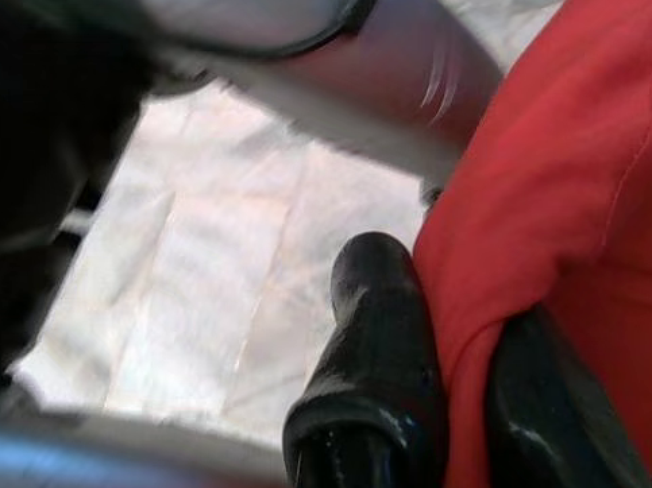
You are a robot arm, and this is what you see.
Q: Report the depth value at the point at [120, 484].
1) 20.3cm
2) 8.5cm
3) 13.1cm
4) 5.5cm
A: 1
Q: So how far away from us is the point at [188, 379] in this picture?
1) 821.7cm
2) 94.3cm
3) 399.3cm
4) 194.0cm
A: 2
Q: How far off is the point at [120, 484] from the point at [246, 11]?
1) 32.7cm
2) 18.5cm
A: 2
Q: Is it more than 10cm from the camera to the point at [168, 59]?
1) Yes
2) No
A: 1
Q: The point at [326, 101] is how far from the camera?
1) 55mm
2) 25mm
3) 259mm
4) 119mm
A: 3
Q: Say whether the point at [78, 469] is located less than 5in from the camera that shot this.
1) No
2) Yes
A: 1
